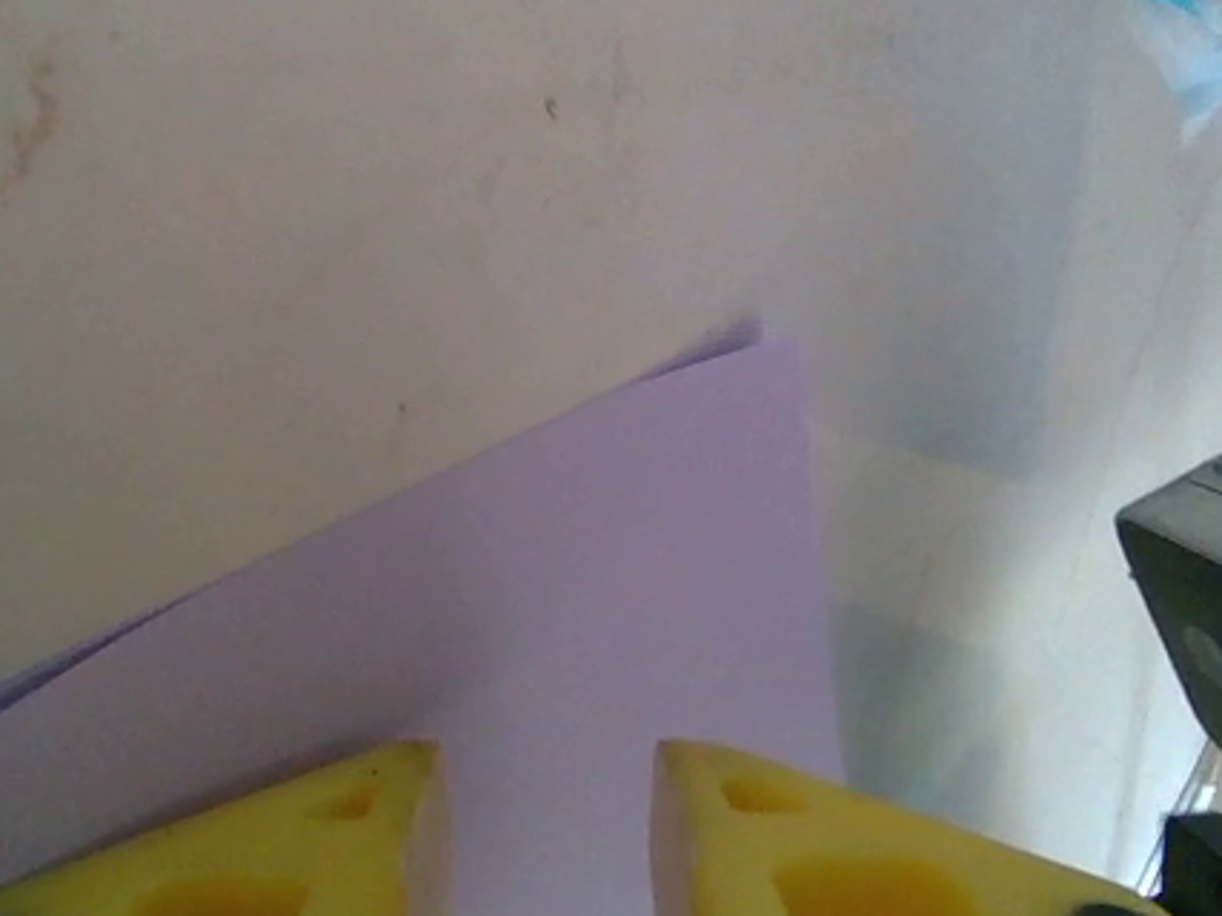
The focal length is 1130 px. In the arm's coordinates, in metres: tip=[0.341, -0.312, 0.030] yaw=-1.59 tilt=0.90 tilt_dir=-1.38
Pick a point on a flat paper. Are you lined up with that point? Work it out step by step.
Flat paper: pixel (553, 556)
Going straight down, the gripper lands at: (452, 750)
Offset right in the picture ≈ 0.014 m
Offset up in the picture ≈ 0.014 m
Picture right, in the arm's axes = (cos(yaw), sin(yaw)) = (cos(-1.59), sin(-1.59)) = (-0.019, -1.000)
Picture up, in the arm's axes = (-sin(yaw), cos(yaw)) = (1.000, -0.019)
Move = offset right · picture right + offset up · picture up = 0.014 · (-0.019, -1.000) + 0.014 · (1.000, -0.019) = (0.014, -0.014) m
Target = tip + move = (0.341, -0.312) + (0.014, -0.014) = (0.355, -0.326) m
Length of the move = √(0.014² + (-0.014)²) = 0.01980 m
Lined up (within 0.02 m)? 0.01980 < 0.02, so yes
